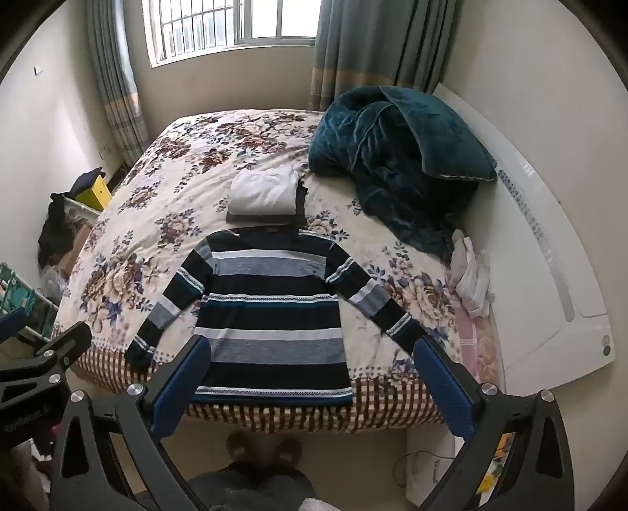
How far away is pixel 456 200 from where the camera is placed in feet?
2.721

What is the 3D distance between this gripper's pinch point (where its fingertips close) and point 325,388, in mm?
498

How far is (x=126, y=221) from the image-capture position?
2.597 ft

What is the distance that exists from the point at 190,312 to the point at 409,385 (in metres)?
0.652

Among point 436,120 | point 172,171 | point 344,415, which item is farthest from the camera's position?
point 172,171

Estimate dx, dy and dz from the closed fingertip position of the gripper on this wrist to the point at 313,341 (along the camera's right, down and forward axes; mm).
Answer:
(5, 152, 489)

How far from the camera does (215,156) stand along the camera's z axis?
3.326ft

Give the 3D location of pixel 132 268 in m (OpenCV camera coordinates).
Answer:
(-0.626, -0.007, 0.682)

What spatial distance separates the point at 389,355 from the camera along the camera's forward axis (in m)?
0.616

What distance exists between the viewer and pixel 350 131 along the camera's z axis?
89.3cm

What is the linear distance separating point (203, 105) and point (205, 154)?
83.8cm

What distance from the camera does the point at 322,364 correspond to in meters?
0.588

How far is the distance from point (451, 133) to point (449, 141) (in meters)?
0.051

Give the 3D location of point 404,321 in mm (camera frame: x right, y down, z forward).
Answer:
(276, 150, 661)

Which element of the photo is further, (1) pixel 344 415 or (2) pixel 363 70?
(2) pixel 363 70

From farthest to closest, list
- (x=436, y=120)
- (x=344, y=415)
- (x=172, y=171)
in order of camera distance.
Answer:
1. (x=172, y=171)
2. (x=436, y=120)
3. (x=344, y=415)

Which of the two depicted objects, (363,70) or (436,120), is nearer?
(436,120)

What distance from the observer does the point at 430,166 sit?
72.3cm

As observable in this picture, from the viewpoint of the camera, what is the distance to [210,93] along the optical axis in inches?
51.95

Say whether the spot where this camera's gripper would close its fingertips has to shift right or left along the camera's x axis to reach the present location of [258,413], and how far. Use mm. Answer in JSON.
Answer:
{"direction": "left", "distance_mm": 133}

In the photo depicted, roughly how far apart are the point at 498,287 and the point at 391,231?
47.8 cm

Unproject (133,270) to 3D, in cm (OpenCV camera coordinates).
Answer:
(-62.0, 0.1, 67.7)

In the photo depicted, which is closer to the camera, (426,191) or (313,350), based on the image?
(313,350)

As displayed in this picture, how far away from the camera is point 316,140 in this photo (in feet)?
3.018

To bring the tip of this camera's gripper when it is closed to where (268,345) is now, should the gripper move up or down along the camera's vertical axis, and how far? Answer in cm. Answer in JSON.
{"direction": "down", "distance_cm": 15.9}

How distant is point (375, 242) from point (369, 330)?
32.1 cm

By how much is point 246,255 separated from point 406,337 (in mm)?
543
